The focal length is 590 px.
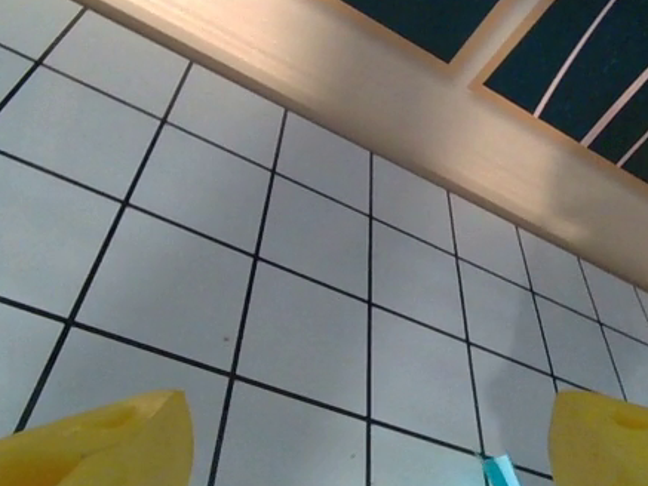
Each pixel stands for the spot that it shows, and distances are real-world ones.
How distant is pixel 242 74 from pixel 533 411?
40.9 centimetres

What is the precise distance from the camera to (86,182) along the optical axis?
40.6cm

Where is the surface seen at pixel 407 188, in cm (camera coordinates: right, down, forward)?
(8.6, -5.6, 60.3)

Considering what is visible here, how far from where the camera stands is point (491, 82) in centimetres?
58.0

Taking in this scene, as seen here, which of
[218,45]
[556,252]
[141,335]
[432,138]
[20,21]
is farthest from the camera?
[556,252]

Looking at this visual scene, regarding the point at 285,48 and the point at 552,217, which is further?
the point at 552,217

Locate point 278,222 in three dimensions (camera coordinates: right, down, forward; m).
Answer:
(-0.036, -0.017, 0.477)

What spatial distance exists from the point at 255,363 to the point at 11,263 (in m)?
0.16

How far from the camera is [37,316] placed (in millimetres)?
335

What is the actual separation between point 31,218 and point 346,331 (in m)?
0.22

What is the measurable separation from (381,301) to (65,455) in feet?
1.36

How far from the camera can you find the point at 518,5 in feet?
1.72

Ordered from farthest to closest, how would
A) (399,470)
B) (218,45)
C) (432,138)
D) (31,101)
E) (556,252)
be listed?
(556,252) > (432,138) > (218,45) > (31,101) > (399,470)

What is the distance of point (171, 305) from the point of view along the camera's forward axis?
0.38 m

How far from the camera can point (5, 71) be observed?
1.409ft

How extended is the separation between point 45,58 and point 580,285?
1.929 ft

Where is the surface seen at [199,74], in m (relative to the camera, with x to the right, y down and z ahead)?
(-0.115, -0.156, 0.544)

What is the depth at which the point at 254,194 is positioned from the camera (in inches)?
18.98

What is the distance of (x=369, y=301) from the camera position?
0.47 m

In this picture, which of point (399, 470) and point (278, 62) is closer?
point (399, 470)

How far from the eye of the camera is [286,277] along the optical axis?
0.45m

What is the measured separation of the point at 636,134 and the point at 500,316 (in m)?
0.26

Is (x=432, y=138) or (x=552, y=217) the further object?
(x=552, y=217)
